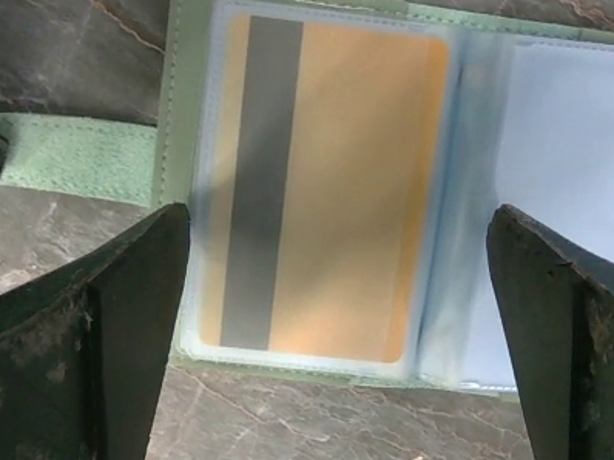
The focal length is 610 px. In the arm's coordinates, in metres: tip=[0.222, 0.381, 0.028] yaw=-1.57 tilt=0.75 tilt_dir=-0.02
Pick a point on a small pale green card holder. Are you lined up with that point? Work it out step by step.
Small pale green card holder: pixel (142, 165)
Where the gripper would land if it went straight down: (335, 211)
Gap right in the image ≈ -0.049 m
Gap up in the image ≈ 0.012 m
Image right, in the arm's axes = (cos(yaw), sin(yaw)) = (cos(-1.57), sin(-1.57)) = (0.001, -1.000)
Image up, in the arm's axes = (-sin(yaw), cos(yaw)) = (1.000, 0.001)
Move = gap right × image right + gap up × image up = -0.049 × (0.001, -1.000) + 0.012 × (1.000, 0.001) = (0.012, 0.049) m
Goal = tip + move = (0.222, 0.381) + (0.012, 0.049) = (0.234, 0.430) m
Distance to move = √(0.012² + 0.049²) = 0.050 m
Lined up (within 0.02 m)? 0.050 ≥ 0.02, so no
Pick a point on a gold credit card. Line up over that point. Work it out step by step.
Gold credit card: pixel (327, 138)
Where the gripper would land if it went straight down: (335, 211)
Gap right in the image ≈ -0.002 m
Gap up in the image ≈ 0.019 m
Image right, in the arm's axes = (cos(yaw), sin(yaw)) = (cos(-1.57), sin(-1.57)) = (0.001, -1.000)
Image up, in the arm's axes = (-sin(yaw), cos(yaw)) = (1.000, 0.001)
Move = gap right × image right + gap up × image up = -0.002 × (0.001, -1.000) + 0.019 × (1.000, 0.001) = (0.019, 0.002) m
Goal = tip + move = (0.222, 0.381) + (0.019, 0.002) = (0.241, 0.383) m
Distance to move = √(0.019² + 0.002²) = 0.019 m
Already lined up (within 0.02 m)? 0.019 < 0.02, so yes
